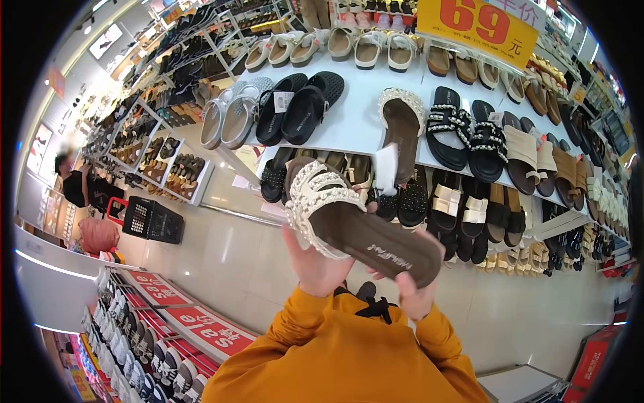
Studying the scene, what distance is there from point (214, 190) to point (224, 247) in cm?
60.8

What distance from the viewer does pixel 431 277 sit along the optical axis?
0.218 m

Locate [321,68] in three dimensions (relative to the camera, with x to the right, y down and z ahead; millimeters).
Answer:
(-22, -405, 487)

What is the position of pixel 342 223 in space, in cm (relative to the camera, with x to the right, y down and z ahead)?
(1.7, 1.7, 25.9)

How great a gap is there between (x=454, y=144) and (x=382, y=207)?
321 mm

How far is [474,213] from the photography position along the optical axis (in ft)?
1.766

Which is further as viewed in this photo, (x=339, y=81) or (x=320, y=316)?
(x=339, y=81)

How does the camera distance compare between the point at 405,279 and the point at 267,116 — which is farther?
the point at 267,116

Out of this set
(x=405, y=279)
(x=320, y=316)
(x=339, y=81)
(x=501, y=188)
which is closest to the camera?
(x=405, y=279)

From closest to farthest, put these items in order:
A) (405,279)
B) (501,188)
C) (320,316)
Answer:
(405,279), (320,316), (501,188)

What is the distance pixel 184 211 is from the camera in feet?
5.884

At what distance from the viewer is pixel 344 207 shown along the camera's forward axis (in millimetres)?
253

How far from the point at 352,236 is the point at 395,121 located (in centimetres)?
26.4

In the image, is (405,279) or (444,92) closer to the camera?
(405,279)

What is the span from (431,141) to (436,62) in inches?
12.86

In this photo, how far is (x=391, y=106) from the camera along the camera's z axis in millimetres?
393

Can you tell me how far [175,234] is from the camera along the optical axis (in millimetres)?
1627

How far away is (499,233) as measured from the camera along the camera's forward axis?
540mm

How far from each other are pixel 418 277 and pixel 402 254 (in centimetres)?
3.7

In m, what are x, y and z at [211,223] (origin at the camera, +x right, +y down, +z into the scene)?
(-1.156, 0.128, 1.796)

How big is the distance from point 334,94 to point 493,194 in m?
0.641

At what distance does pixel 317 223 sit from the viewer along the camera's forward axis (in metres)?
0.281

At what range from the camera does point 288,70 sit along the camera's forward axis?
20.21 inches
